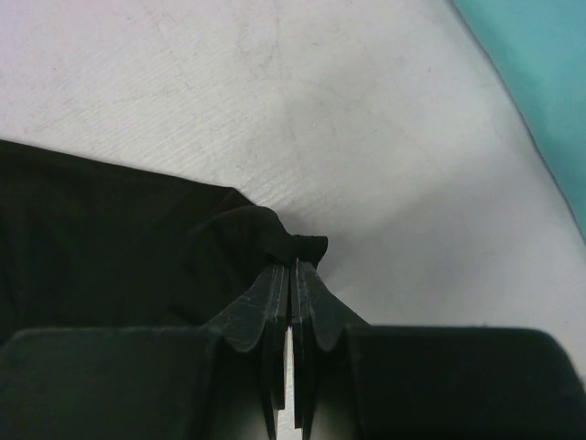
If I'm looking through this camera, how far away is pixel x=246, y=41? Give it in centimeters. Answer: It's 22.4 centimeters away.
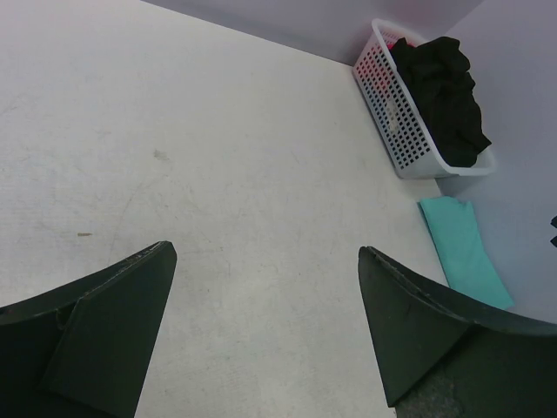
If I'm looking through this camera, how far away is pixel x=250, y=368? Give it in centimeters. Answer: It's 37.0 centimeters away.
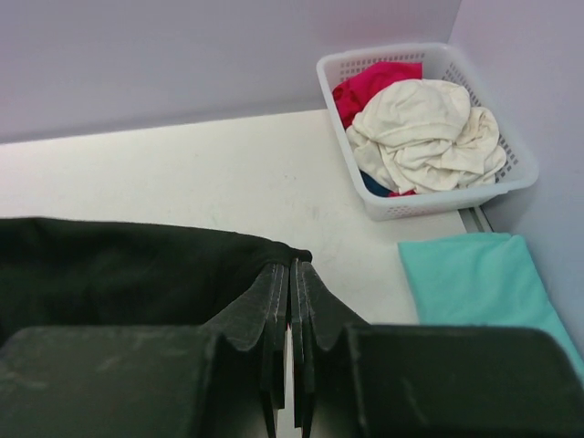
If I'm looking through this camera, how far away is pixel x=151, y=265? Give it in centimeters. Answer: It's 20.2 centimeters away.
